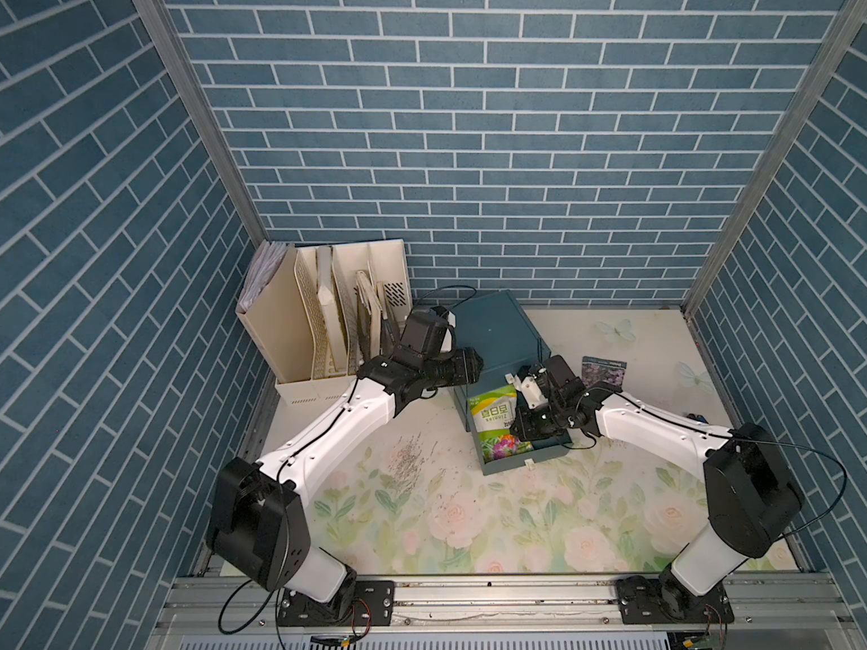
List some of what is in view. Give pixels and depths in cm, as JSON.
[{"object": "white book in rack", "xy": [327, 292], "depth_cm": 88.9}, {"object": "white file organizer rack", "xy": [362, 300], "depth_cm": 96.1}, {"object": "beige folder with papers", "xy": [275, 310], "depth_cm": 96.8}]
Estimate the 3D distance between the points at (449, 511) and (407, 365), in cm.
38.9
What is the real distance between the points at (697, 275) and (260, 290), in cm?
113.1
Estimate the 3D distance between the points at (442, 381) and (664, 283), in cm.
82.2
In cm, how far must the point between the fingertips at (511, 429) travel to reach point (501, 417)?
3.4
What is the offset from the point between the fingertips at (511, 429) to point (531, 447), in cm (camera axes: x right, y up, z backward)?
3.9, -2.9, 3.3
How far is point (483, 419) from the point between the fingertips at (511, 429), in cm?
6.3
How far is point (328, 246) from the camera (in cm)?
98.9
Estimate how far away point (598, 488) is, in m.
0.899
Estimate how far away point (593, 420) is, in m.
0.638
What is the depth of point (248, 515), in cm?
46.4
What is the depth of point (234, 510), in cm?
43.4
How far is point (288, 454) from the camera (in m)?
0.462
